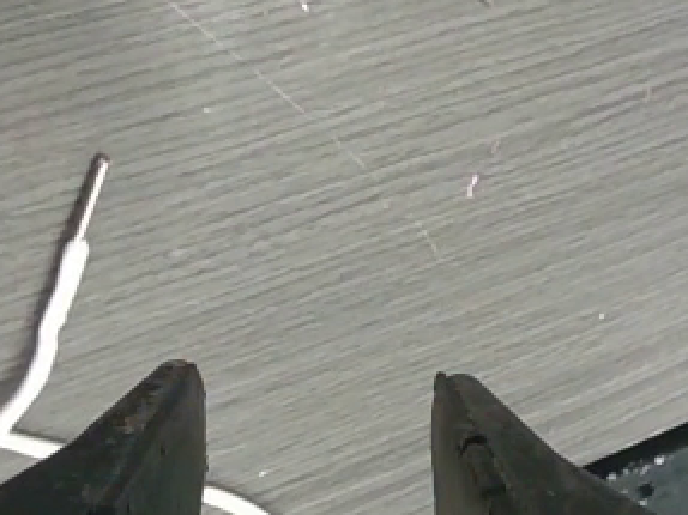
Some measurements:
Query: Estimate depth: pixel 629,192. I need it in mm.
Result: 307 mm
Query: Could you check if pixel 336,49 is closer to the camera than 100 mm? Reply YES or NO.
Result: NO
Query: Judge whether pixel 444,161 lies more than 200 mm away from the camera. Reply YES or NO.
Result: YES
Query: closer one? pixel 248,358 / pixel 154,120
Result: pixel 154,120
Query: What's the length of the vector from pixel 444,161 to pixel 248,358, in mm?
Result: 73 mm
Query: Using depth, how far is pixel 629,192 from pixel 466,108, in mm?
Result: 67 mm
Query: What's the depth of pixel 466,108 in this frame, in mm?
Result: 270 mm
